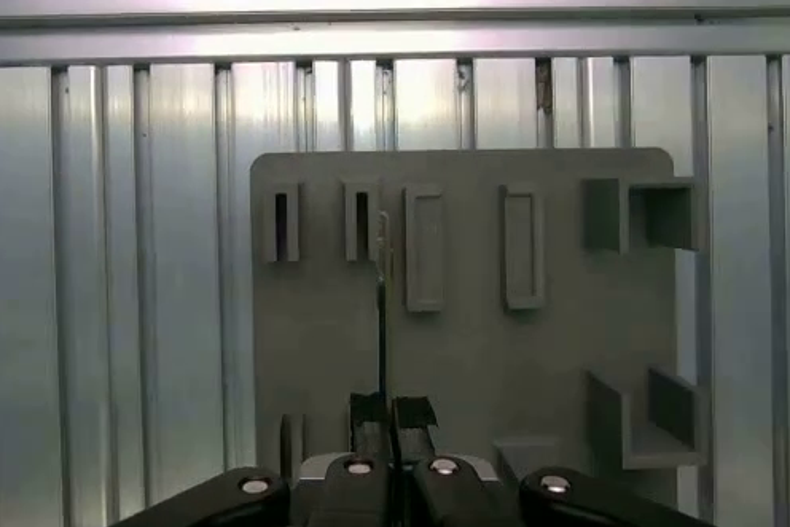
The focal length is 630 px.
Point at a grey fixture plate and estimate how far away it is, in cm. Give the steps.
Location: (512, 343)
Edges: (255, 317), (674, 311)
Span in the image = sqrt((674 - 255)**2 + (317 - 311)**2) = 419 px
True span ~ 20.5 cm
Distance = focal length * true span / span in the image = 630 * 20.5 / 419 = 30.8 cm
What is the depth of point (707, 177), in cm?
31.7
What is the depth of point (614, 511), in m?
0.097
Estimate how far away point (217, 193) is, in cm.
31.0
